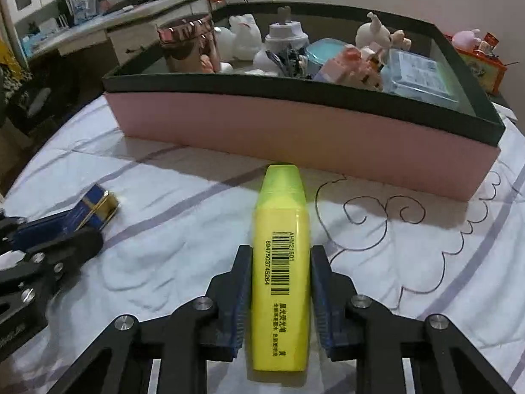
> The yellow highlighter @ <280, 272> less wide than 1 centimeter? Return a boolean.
false
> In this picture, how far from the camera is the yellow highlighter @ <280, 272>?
approximately 9.9 centimeters
